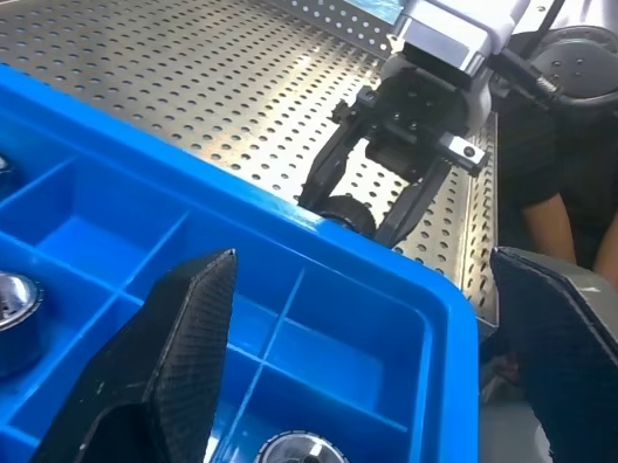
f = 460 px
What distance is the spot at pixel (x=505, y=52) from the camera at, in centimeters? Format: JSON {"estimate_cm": 19.6}
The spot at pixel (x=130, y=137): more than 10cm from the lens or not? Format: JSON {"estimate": true}
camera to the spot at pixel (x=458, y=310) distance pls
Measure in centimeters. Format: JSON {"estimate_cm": 18.4}
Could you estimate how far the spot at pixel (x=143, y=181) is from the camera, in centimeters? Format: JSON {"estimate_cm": 19.1}
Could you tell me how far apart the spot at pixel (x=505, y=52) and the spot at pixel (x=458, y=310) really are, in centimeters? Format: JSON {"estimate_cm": 11.4}
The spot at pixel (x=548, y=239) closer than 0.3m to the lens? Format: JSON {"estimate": false}
